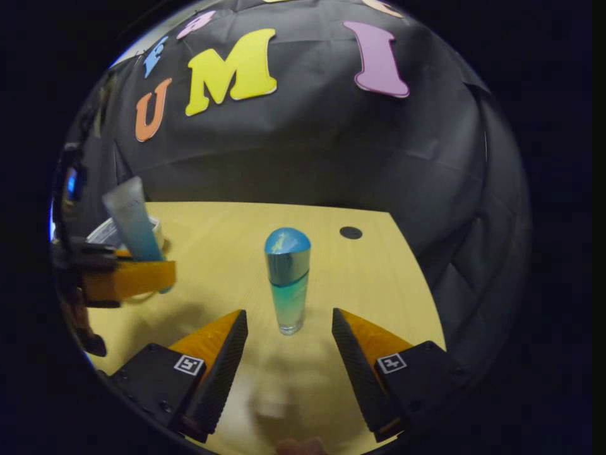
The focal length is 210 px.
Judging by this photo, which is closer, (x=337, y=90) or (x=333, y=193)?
(x=337, y=90)

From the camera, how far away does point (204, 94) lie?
1.442 ft

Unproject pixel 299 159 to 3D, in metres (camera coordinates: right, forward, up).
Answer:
(-0.008, 0.538, 0.221)

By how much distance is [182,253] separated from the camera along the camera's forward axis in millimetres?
382

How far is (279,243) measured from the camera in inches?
6.23

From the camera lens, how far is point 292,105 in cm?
43.6

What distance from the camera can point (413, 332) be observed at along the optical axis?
226mm

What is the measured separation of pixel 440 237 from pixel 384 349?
741mm

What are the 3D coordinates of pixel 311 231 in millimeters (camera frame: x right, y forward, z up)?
(21, 486, -11)

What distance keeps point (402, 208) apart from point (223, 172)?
600 mm

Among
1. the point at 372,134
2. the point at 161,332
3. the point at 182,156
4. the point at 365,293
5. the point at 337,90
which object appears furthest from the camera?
the point at 182,156

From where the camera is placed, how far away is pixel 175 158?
59.0 cm

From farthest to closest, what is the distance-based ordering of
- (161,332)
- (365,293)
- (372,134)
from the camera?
(372,134)
(365,293)
(161,332)

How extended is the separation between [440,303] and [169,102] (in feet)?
5.092

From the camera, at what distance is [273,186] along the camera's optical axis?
0.603m

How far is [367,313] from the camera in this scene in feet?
0.888

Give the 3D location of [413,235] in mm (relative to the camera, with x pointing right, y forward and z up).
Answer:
(404, 645, -30)

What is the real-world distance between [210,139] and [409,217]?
71.6cm

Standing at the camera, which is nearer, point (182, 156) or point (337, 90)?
point (337, 90)

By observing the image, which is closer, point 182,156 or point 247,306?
point 247,306

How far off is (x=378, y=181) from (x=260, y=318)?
0.509 metres

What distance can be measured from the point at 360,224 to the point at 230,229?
1.145 ft

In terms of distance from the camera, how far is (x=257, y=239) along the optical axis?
17.67 inches
